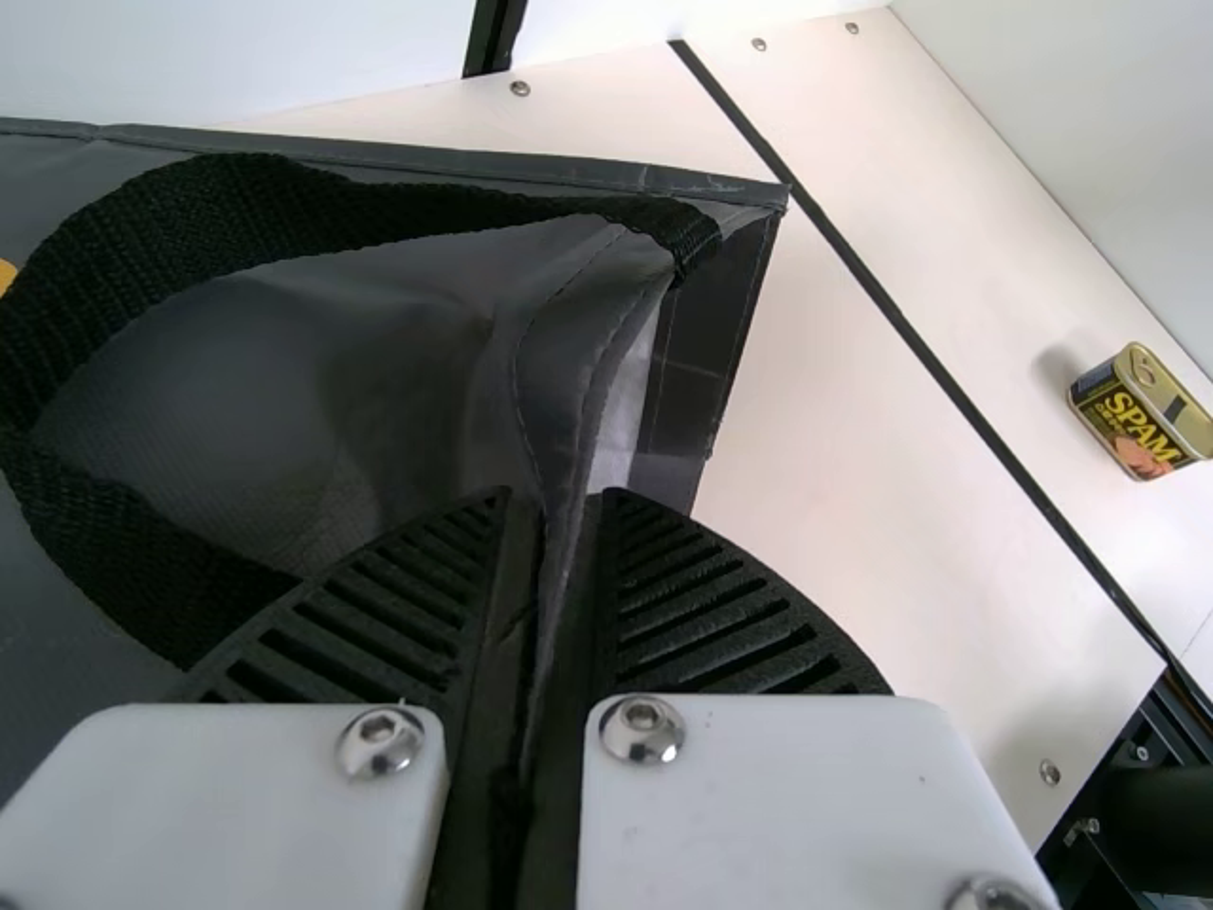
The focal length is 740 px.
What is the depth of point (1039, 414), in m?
0.56
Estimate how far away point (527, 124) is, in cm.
50.6
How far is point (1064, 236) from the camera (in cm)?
68.6
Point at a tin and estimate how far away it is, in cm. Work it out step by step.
Position in the image: (1134, 406)
Opposite edges: (1100, 365), (1186, 465)
Size in pixels = sqrt((1186 - 1100)^2 + (465 - 365)^2) = 132 px
True size ≈ 9.4 cm
Depth = focal length * true size / size in pixels = 740 * 9.4 / 132 = 52.7 cm
